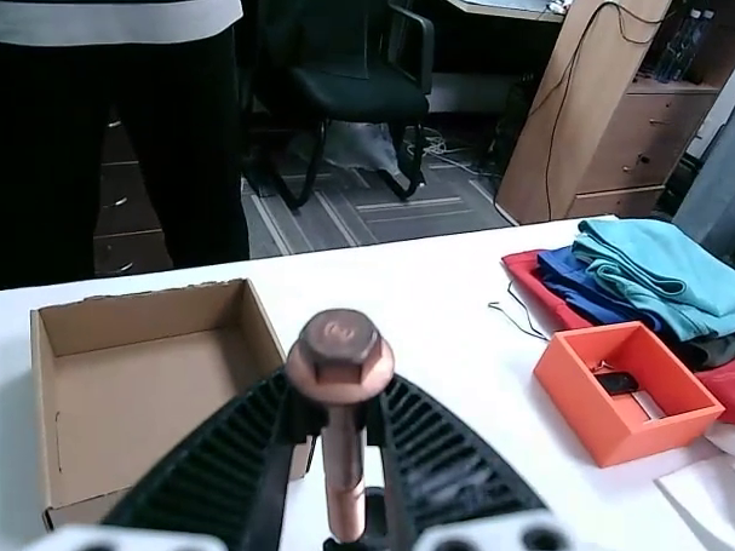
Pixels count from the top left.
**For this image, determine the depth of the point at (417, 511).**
approximately 3.3 inches

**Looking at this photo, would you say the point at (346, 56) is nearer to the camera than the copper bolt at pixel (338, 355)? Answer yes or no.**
no

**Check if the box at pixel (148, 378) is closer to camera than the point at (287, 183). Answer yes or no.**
yes

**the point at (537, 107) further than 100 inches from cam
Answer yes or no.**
no

